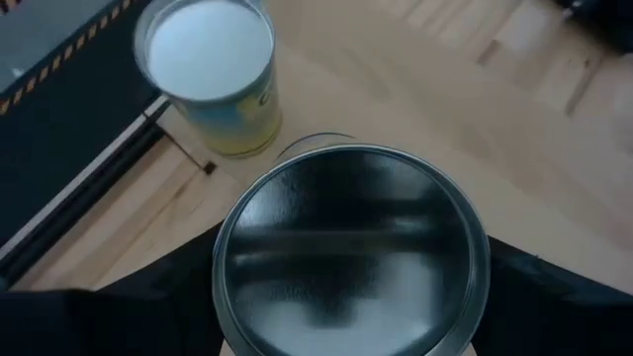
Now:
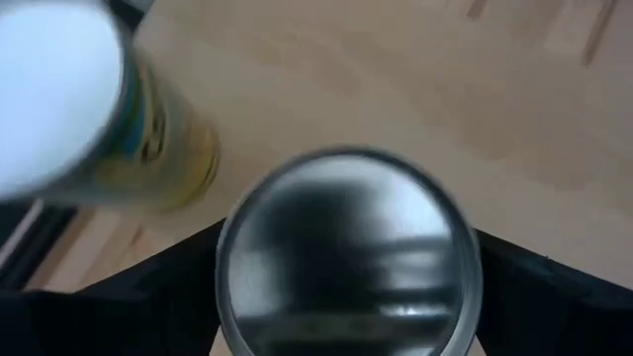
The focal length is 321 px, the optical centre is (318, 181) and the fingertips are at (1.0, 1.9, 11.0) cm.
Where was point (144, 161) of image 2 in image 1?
[259, 107]
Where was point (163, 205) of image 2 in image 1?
[232, 149]
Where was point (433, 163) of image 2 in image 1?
[436, 156]
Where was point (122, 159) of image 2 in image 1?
[254, 100]
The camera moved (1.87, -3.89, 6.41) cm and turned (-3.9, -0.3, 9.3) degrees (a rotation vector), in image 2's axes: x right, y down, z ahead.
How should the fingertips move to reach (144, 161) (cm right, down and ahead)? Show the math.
Match in image 1: (259, 107)
Lens distortion: small
Corrected for the turn = (259, 107) rotated by (3.9, 0.3, -9.3) degrees = (247, 94)
Disparity in x = 247 - 144 = 103 px
Pixels from centre = 247 - 318 = -71 px
Depth = (focal length * move right - pixels from centre * move ahead) / disparity = (321 * 1.87 - (-71) * 6.41) / 103 = (600.27 - (-455.11)) / 103 = 1055.38 / 103 = 10.2 cm
Right of the camera = (x - centre x) * depth / focal length = (144 - 318) * 10.2 / 321 = -5.5 cm
Down from the camera = (y - centre y) * depth / focal length = (161 - 181) * 10.2 / 321 = -0.6 cm
Offset = (right, down, depth) - fingertips = (-5.5, -0.6, 10.2) - (1.0, 1.9, 11.0) = (-6.5, -2.5, -0.8) cm
Between the fingers? no
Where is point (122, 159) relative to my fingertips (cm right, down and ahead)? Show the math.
Match in image 1: (254, 100)
Lens distortion: small
Corrected for the turn = (254, 100) rotated by (3.9, 0.3, -9.3) degrees = (240, 88)
Disparity in x = 240 - 122 = 118 px
Pixels from centre = 240 - 318 = -78 px
Depth = (focal length * move right - pixels from centre * move ahead) / disparity = (321 * 1.87 - (-78) * 6.41) / 118 = (600.27 - (-499.98)) / 118 = 1100.25 / 118 = 9.3 cm
Right of the camera = (x - centre x) * depth / focal length = (122 - 318) * 9.3 / 321 = -5.7 cm
Down from the camera = (y - centre y) * depth / focal length = (159 - 181) * 9.3 / 321 = -0.6 cm
Offset = (right, down, depth) - fingertips = (-5.7, -0.6, 9.3) - (1.0, 1.9, 11.0) = (-6.7, -2.5, -1.7) cm
Between the fingers? no
